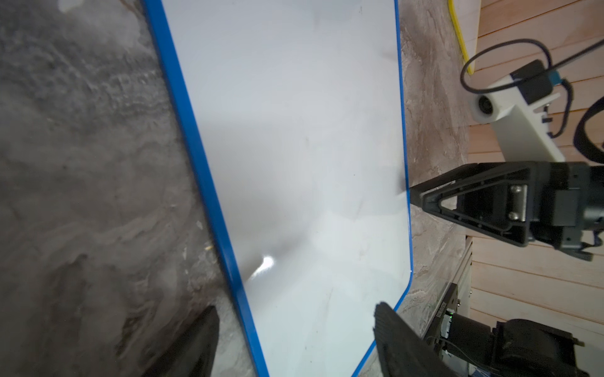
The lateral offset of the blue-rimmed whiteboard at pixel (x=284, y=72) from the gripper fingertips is 0.7 cm left.
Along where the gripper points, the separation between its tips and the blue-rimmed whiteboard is 6.7 cm.
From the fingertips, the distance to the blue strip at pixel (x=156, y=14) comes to 12.3 cm.
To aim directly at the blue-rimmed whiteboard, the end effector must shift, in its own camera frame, up.
